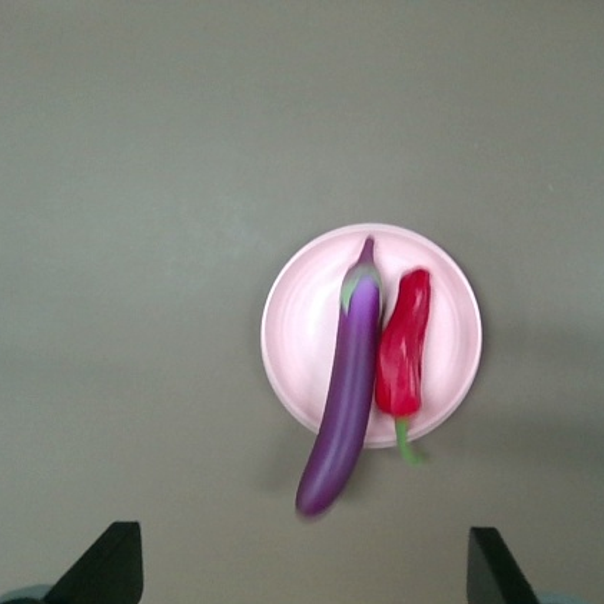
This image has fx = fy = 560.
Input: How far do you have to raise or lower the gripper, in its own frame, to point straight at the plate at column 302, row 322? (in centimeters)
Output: In gripper coordinates, the vertical correction needed to align with the plate at column 302, row 322 is 5.6 cm up.
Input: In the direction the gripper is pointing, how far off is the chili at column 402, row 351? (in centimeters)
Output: The forward distance from the fingertips along the gripper's pointing direction to the chili at column 402, row 351 is 31.8 cm.
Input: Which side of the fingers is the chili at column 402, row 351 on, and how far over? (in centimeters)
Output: The horizontal offset in the image from the tool tip to the chili at column 402, row 351 is 6.3 cm to the right.
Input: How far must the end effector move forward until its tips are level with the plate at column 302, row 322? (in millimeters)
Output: Projected onto the approach axis, the distance from the fingertips to the plate at column 302, row 322 comes to 362 mm.
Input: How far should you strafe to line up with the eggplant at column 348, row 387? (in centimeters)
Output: Taken left-right from the claw, the eggplant at column 348, row 387 is located 1.6 cm to the right.
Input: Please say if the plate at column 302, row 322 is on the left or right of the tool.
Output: The lateral correction needed for the plate at column 302, row 322 is to the left.
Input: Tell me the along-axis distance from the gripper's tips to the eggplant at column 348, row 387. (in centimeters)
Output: The forward distance from the fingertips along the gripper's pointing direction to the eggplant at column 348, row 387 is 30.9 cm.
